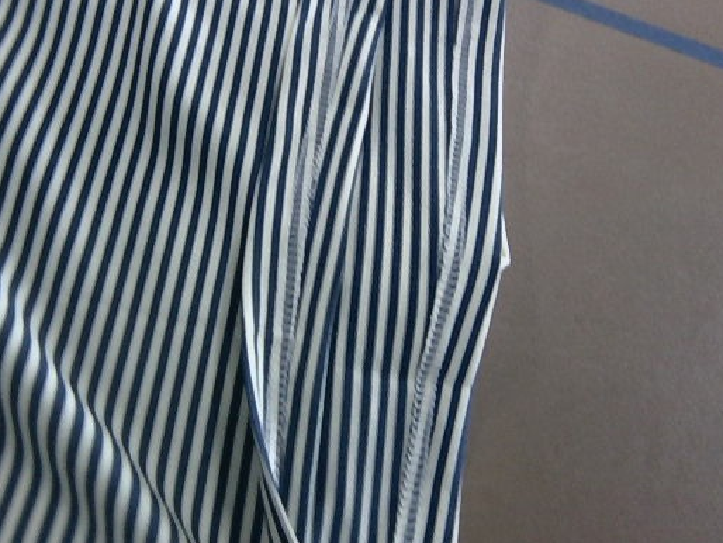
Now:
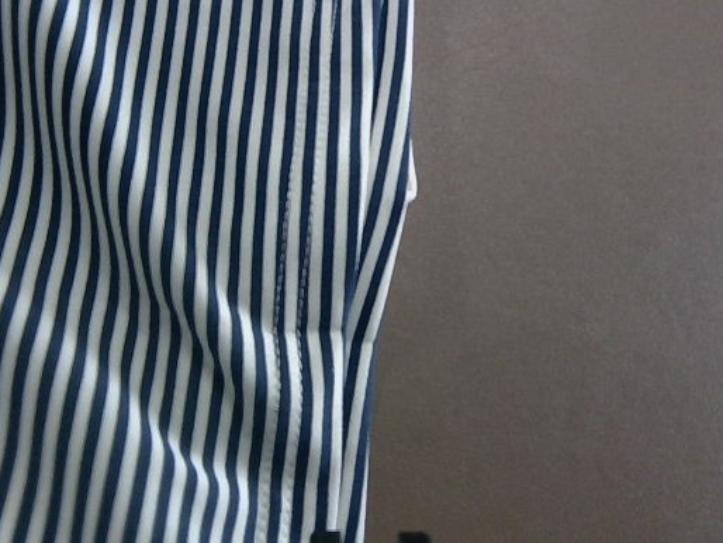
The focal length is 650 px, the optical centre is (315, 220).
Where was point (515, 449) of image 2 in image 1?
[604, 485]
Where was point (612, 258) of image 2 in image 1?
[677, 324]
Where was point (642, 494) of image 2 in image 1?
[710, 529]
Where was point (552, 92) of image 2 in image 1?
[621, 182]
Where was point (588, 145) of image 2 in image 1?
[653, 228]
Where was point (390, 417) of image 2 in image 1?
[500, 453]
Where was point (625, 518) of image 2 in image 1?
out of view
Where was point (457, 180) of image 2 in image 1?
[547, 254]
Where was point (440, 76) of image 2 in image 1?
[530, 166]
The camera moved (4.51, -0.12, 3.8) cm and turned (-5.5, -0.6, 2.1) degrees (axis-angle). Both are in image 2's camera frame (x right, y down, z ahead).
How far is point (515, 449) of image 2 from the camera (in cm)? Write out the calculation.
Same point in image 1: (604, 485)
Lens distortion: small
Without the rotation = (604, 485) rotated by (5.5, 0.6, -2.1) degrees = (611, 405)
Parallax in x = 611 − 515 = 96 px
Pixels from centre = 611 − 315 = 296 px
Depth = (focal length × move right − pixels from centre × move ahead) / parallax = (650 × 4.51 − 296 × 3.8) / 96 = (2931.5 − 1124.8) / 96 = 1806.7 / 96 = 18.8 cm
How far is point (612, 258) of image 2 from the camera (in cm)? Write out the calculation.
Same point in image 1: (677, 324)
Lens distortion: small
Without the rotation = (677, 324) rotated by (5.5, 0.6, -2.1) degrees = (685, 248)
Parallax in x = 685 − 612 = 73 px
Pixels from centre = 685 − 315 = 370 px
Depth = (focal length × move right − pixels from centre × move ahead) / parallax = (650 × 4.51 − 370 × 3.8) / 73 = (2931.5 − 1406) / 73 = 1525.5 / 73 = 20.9 cm
